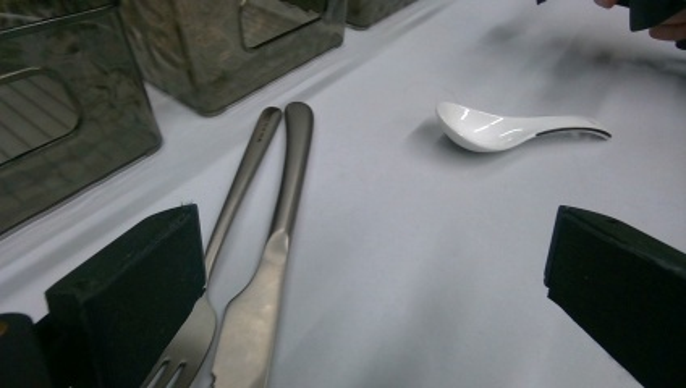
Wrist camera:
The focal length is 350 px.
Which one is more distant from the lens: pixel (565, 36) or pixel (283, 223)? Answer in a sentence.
Of the pair pixel (565, 36) and pixel (283, 223), the one farther out is pixel (565, 36).
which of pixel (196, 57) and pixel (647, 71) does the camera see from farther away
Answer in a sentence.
For pixel (196, 57) versus pixel (647, 71), the deeper object is pixel (647, 71).
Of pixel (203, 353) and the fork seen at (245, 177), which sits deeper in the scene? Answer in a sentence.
Of pixel (203, 353) and the fork seen at (245, 177), the more remote from the camera is the fork seen at (245, 177).
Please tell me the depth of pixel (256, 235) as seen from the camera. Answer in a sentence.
Measured from the camera, pixel (256, 235) is 165 millimeters away.
